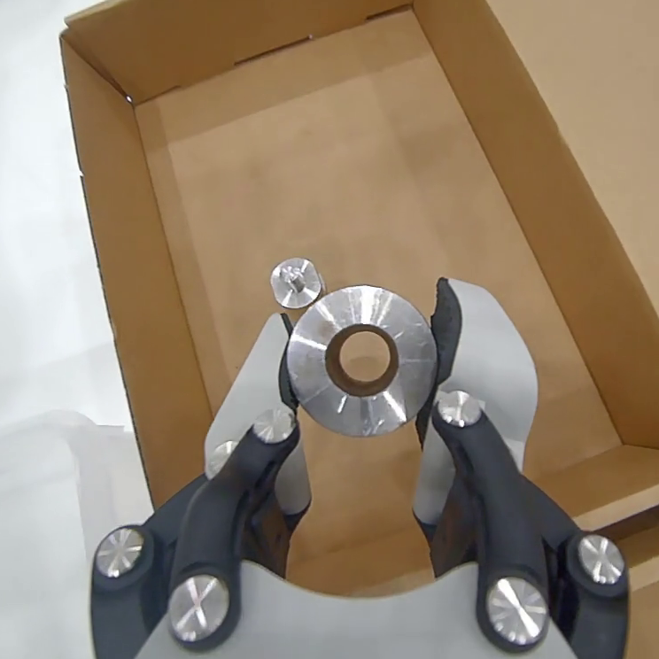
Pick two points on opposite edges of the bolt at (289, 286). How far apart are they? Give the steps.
Physical span: about 2.3 cm
Edges: (274, 296), (316, 270)
Span in pixels = sqrt((316 - 274)^2 + (296 - 270)^2) = 49 px
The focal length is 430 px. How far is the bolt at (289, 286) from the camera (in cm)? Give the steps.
Depth = focal length * physical span / span in pixels = 430 * 2.3 / 49 = 20.2 cm
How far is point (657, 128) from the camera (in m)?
0.21
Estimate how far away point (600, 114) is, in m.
0.20
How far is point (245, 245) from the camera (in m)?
0.26
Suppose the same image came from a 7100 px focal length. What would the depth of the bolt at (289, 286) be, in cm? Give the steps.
Depth = focal length * physical span / span in pixels = 7100 * 2.3 / 49 = 333.3 cm
